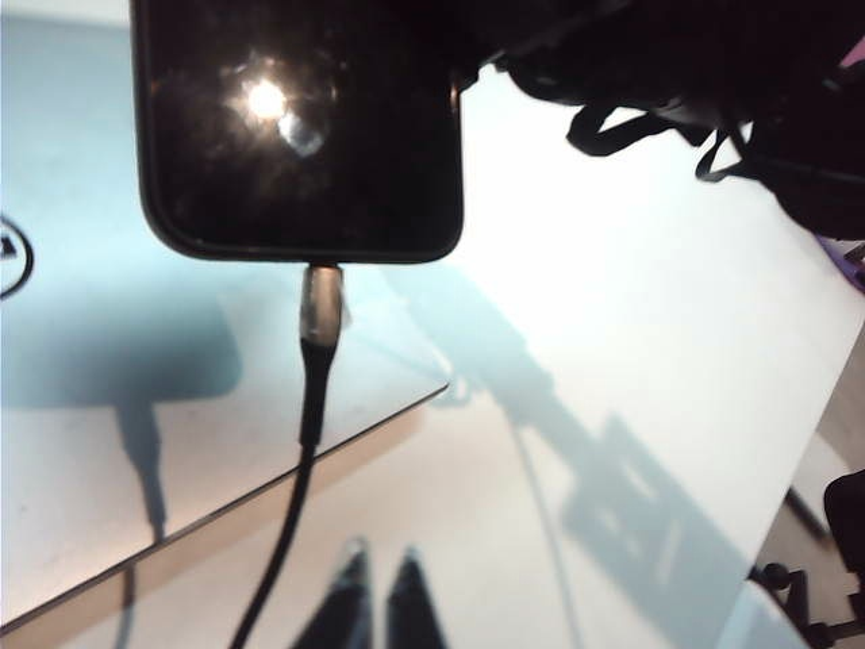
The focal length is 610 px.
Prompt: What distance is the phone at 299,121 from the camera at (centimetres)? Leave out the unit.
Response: 14.2

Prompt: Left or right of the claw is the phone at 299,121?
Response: left

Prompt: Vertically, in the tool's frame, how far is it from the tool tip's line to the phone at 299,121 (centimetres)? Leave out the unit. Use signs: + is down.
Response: -5.2

